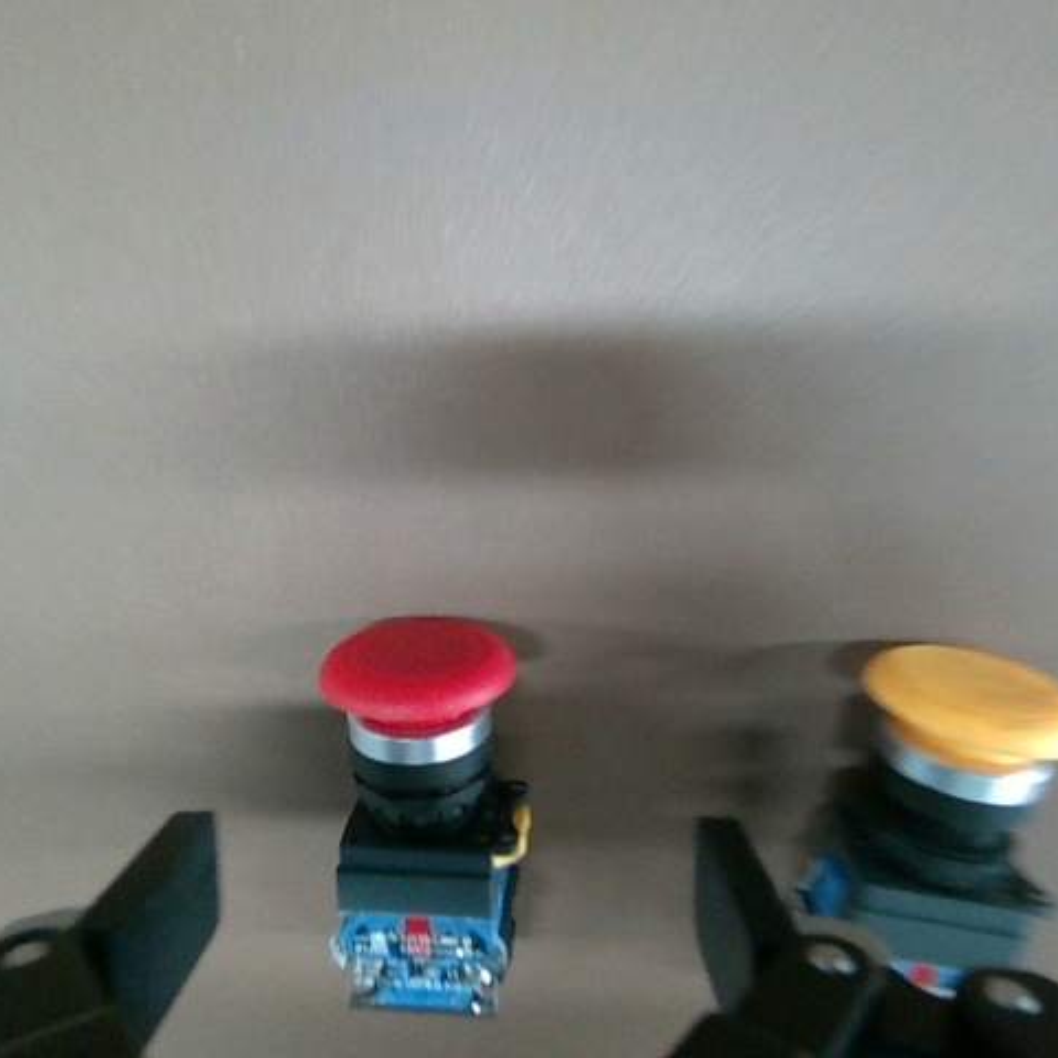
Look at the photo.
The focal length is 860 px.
Q1. answer left or right: which way must the orange-yellow cap located at (984,715) move to be horizontally centred in the image?
A1. Left.

Q2. Is the red-capped button slimmer than 8 cm?
A2. Yep.

Q3. The orange-yellow cap located at (984,715) stays put; if you carried the red-capped button there, would you move it right or left across the image?
A3. Right.

